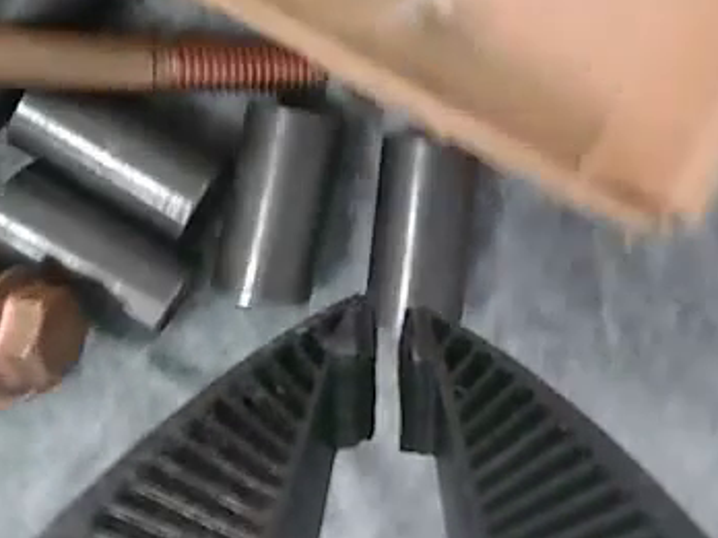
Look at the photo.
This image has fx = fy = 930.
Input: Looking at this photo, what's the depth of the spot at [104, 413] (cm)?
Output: 17.9 centimetres
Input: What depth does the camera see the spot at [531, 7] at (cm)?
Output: 17.0 centimetres
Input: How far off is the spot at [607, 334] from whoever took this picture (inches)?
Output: 6.8 inches
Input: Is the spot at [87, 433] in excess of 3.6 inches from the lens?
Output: yes
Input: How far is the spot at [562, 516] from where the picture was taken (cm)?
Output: 9.1 centimetres
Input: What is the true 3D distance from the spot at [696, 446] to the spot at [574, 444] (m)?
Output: 0.087 metres
